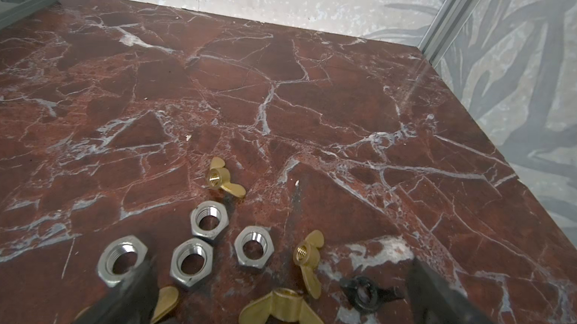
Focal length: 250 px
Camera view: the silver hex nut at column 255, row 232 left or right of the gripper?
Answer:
Left
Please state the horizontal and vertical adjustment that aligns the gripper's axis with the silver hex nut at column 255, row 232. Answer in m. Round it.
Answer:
Left: 0.01 m / down: 0.05 m
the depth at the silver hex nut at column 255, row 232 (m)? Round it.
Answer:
0.17 m
